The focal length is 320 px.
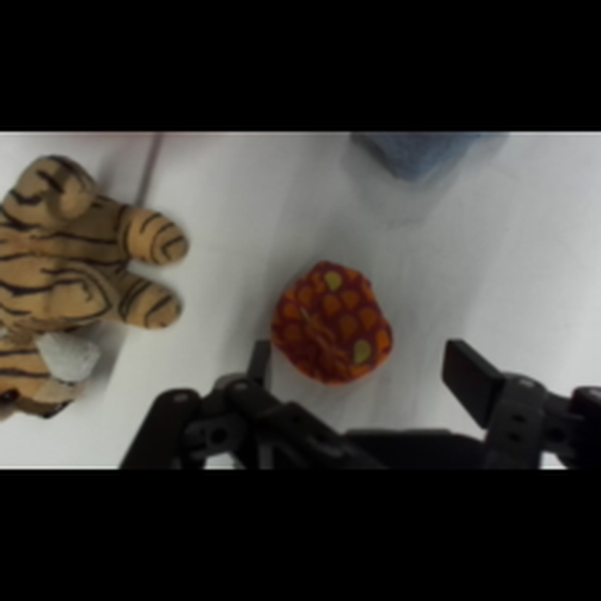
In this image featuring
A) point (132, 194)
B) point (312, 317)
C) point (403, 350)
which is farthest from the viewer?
point (403, 350)

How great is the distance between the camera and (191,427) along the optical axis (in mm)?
94

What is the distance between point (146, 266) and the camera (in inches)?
8.41

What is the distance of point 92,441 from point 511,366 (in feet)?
0.992

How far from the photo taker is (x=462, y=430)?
243 millimetres

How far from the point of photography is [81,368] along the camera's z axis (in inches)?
6.97

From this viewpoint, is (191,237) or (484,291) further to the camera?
(484,291)

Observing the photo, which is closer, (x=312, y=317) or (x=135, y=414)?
(x=312, y=317)

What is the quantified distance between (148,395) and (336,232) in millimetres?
170

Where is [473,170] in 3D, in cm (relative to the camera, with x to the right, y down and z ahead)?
(12.1, -9.5, 22.8)

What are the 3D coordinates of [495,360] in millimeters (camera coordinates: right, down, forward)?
(143, 42, 241)

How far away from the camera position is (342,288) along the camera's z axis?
0.185m

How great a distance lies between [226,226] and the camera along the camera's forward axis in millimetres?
216

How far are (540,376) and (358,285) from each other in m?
0.171

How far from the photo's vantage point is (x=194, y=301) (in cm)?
21.8

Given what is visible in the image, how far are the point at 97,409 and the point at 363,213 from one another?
8.82 inches

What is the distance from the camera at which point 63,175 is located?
137 millimetres

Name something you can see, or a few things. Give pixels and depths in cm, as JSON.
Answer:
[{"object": "striped tiger toy", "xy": [73, 275], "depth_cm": 15.0}, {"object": "white table", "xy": [511, 256], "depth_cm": 23.5}]
